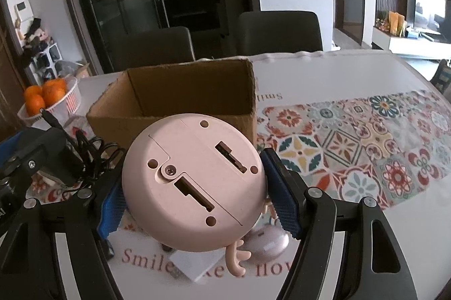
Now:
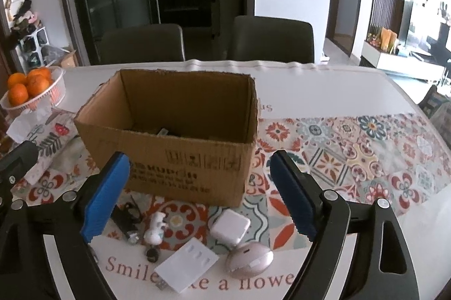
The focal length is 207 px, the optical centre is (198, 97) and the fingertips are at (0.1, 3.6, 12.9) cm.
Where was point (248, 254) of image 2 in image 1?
[262, 238]
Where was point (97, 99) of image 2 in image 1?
[107, 96]
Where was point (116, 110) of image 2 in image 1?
[126, 105]
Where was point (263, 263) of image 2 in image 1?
[279, 246]
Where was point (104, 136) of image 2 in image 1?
[115, 126]
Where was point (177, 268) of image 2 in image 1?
[192, 256]
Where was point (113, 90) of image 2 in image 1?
[122, 87]
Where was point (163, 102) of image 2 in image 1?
[170, 94]
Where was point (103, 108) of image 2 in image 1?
[113, 104]
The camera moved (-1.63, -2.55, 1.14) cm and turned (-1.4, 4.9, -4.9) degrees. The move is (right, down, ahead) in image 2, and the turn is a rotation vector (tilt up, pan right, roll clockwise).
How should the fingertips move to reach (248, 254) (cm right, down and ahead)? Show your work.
Same point in image 1: (262, 238)
Lens distortion: too large to triangulate
Depth ≈ 19.4 cm
Right of the camera ≈ 6.1 cm
Down from the camera ≈ 19.3 cm
From the fingertips = (right, down, depth) - fingertips = (6.1, 19.3, 19.4) - (0.1, 3.6, 12.9) = (6.0, 15.7, 6.5) cm
Between the fingers? no
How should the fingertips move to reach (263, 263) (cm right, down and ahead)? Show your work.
Same point in image 1: (279, 246)
Lens distortion: too large to triangulate
Depth ≈ 18.2 cm
Right of the camera ≈ 7.9 cm
Down from the camera ≈ 20.3 cm
From the fingertips = (right, down, depth) - fingertips = (7.9, 20.3, 18.2) - (0.1, 3.6, 12.9) = (7.8, 16.7, 5.3) cm
Between the fingers? no
